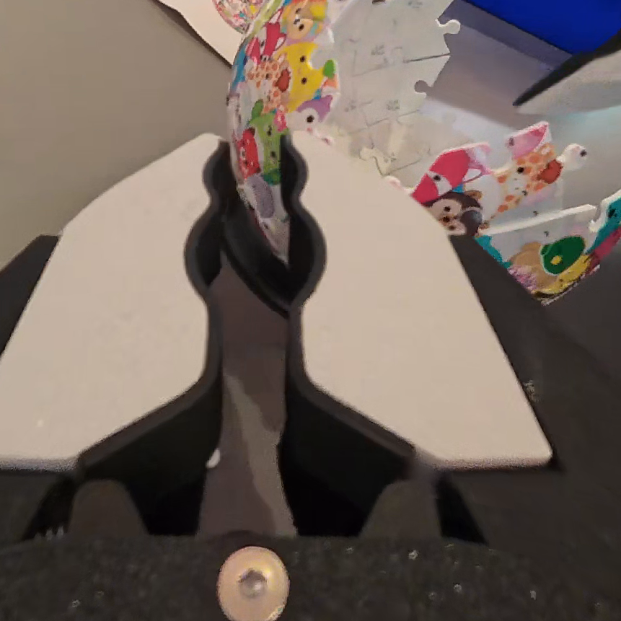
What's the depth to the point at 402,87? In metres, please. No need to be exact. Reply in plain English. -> In this image, the depth of the point at 402,87 is roughly 0.22 metres.
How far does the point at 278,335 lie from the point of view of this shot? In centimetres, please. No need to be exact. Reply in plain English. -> Looking through the camera, the point at 278,335 is about 21 centimetres away.
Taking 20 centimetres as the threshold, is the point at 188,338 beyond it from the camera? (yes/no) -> No
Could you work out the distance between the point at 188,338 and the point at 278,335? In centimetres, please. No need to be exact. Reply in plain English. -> The vector from the point at 188,338 to the point at 278,335 has a length of 13 centimetres.
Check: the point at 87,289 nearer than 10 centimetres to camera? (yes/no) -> Yes
